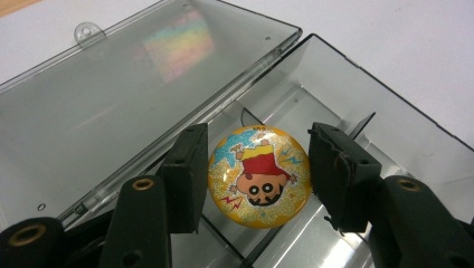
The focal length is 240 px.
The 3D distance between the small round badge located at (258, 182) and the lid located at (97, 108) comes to 0.131 metres.
